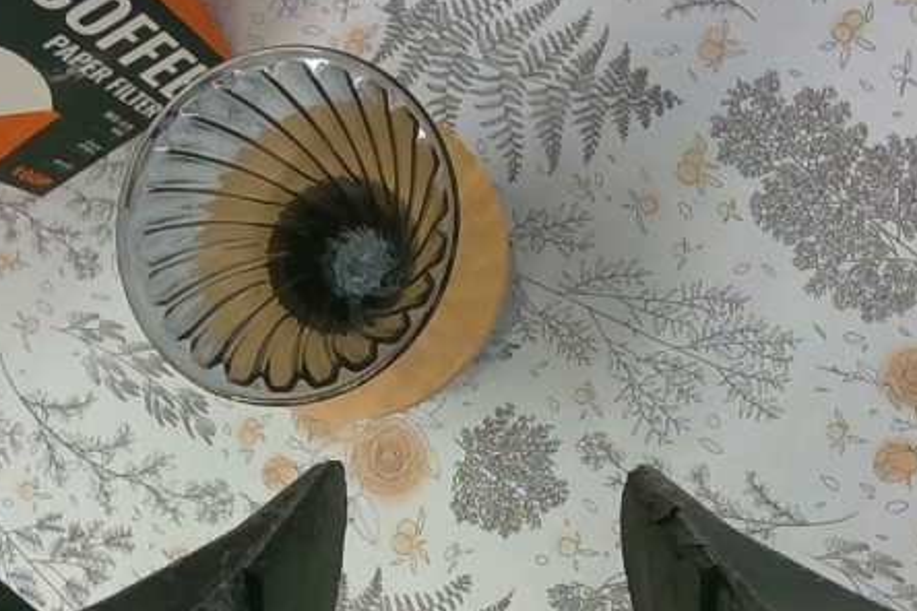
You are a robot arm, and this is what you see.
With respect to the fingers, the orange box at [67, 50] is located on the left.
Counting only the direction the gripper points, the orange box at [67, 50] is ahead of the jaw tips by 25.9 cm.
